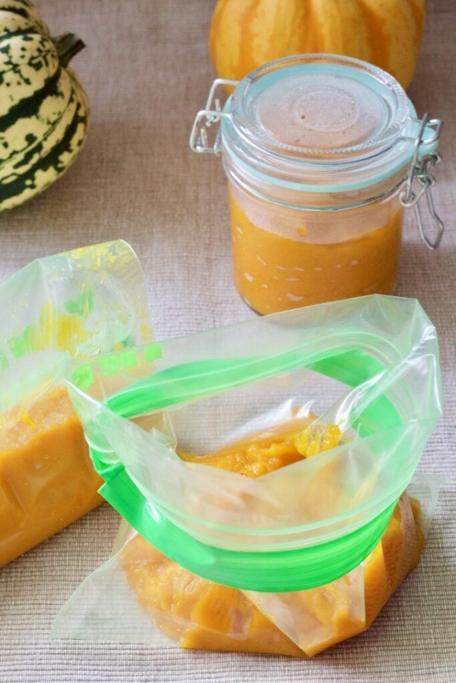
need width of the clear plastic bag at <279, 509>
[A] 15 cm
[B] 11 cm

A

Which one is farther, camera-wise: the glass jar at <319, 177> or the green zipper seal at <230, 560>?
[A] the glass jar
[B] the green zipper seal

A

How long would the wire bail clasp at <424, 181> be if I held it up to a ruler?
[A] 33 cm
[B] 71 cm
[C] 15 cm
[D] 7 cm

D

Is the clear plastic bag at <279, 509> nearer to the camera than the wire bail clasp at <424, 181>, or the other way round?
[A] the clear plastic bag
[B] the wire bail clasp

A

